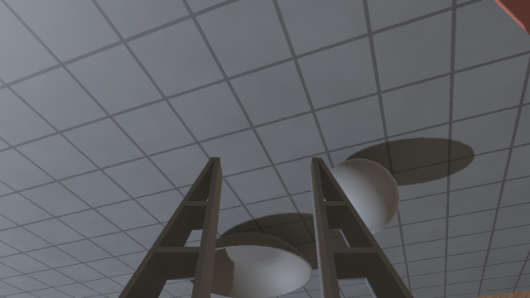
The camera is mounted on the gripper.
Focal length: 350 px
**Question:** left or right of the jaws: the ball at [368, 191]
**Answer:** right

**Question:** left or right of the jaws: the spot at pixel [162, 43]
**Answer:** left

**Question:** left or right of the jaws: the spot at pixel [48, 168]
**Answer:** left

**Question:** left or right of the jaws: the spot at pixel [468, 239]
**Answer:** right

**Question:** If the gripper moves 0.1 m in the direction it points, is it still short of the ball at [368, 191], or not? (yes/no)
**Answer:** no

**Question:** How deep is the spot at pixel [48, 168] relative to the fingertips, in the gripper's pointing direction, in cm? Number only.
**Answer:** 13.3

